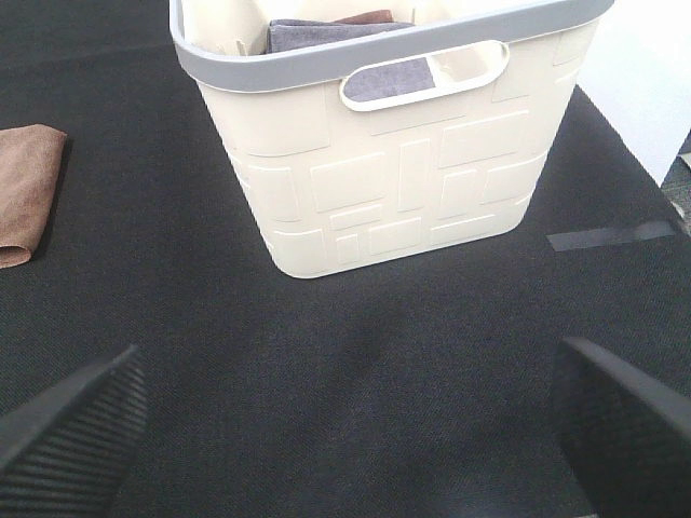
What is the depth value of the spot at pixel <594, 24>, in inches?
11.7
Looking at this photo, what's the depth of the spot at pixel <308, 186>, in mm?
339
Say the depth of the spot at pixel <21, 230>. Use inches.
18.2
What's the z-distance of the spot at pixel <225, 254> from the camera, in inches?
17.8
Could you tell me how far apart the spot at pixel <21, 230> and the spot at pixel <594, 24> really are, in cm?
45.5
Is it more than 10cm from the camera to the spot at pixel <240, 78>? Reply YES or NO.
YES.
